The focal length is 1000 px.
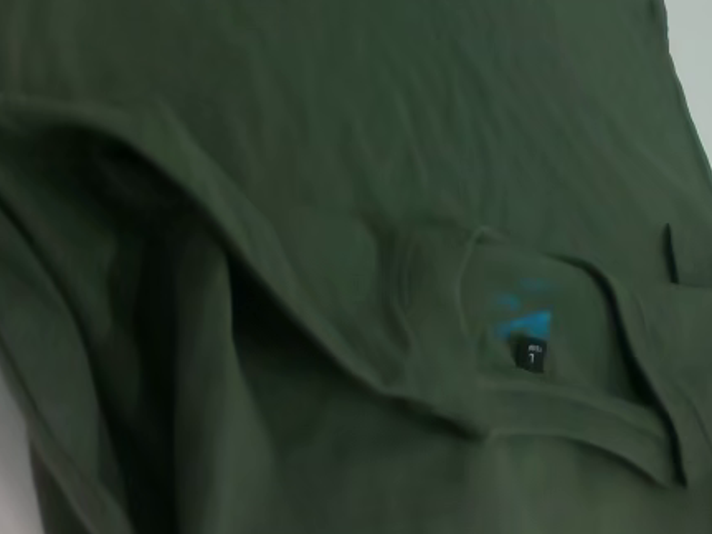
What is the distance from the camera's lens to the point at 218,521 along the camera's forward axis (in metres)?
0.255

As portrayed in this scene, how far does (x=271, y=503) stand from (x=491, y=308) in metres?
0.159

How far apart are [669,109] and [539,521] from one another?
320 mm

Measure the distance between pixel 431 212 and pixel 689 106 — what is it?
309 millimetres

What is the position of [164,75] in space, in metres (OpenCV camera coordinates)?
(-0.063, -0.063, 0.330)

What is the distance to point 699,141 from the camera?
60.8cm

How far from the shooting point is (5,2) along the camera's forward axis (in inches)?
11.67

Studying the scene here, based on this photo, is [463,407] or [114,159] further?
[463,407]

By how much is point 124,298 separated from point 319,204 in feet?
0.362

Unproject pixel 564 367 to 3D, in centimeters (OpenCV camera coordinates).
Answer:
(8.6, 4.2, 42.1)

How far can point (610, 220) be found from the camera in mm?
503

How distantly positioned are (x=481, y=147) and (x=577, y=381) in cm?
11.0

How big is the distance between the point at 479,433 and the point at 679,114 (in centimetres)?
32.5

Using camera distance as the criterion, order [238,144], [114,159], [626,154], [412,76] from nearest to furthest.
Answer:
1. [114,159]
2. [238,144]
3. [412,76]
4. [626,154]

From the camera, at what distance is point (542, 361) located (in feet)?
1.349

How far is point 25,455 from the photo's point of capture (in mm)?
248

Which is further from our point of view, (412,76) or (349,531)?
(412,76)

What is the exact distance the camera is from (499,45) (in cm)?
50.0

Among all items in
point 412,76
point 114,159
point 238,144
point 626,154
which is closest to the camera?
point 114,159

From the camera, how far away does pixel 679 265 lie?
530 mm

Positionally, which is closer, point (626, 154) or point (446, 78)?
point (446, 78)

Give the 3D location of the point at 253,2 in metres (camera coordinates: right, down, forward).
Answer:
(-0.039, -0.100, 0.378)

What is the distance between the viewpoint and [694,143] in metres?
0.604
